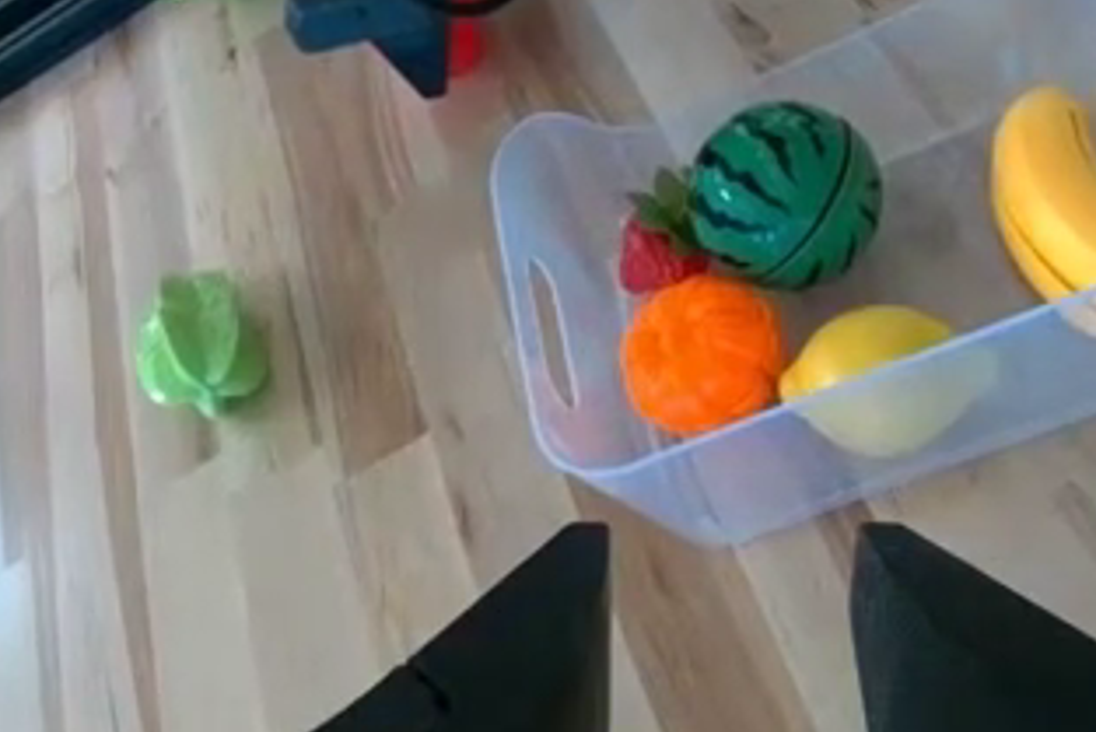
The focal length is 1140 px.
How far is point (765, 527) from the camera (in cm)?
35.3
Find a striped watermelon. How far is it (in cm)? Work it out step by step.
Pixel: (786, 180)
Edges: (691, 196), (880, 196)
Size in pixels = 880 - 691 = 189 px
Actual size ≈ 5.8 cm
Distance from the camera = focal length · actual size / size in pixels = 1140 · 5.8 / 189 = 35.0 cm
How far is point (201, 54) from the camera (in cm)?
59.9
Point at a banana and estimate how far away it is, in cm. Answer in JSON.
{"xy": [1080, 236], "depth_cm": 31.8}
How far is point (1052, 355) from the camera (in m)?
0.30
